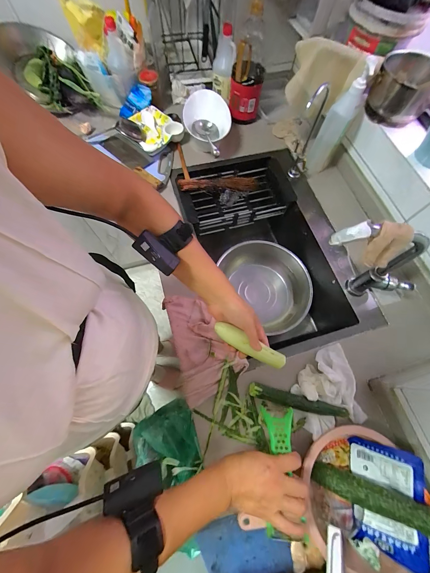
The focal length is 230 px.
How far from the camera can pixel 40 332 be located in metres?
0.215

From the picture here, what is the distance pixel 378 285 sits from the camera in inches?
22.86

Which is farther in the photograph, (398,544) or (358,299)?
(358,299)

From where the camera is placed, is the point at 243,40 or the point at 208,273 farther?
the point at 243,40

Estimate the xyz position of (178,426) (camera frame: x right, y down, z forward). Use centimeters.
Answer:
(-8.7, 33.1, 54.0)

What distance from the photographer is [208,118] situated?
810 mm

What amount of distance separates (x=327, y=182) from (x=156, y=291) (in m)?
1.049

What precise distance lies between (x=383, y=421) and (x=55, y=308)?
26.72 inches

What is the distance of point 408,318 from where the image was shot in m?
0.638

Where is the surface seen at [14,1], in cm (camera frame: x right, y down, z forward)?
(-66.7, -94.9, 76.2)

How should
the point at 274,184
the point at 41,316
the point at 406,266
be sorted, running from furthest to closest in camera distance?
the point at 274,184 > the point at 406,266 > the point at 41,316

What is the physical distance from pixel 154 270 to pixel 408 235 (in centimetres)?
127.3

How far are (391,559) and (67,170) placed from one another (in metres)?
0.743

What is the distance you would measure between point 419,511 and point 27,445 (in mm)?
551

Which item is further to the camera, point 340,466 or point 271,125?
point 271,125

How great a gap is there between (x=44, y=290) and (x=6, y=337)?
4.9cm

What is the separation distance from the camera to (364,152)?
0.723 m

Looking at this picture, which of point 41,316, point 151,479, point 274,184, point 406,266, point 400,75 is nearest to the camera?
point 41,316

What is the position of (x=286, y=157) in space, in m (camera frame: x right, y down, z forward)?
(0.263, -0.472, 0.837)

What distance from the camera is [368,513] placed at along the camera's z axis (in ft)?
1.340

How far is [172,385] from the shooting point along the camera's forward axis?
3.845 feet

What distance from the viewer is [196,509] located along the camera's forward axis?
0.304 m

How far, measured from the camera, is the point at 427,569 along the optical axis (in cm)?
36.2
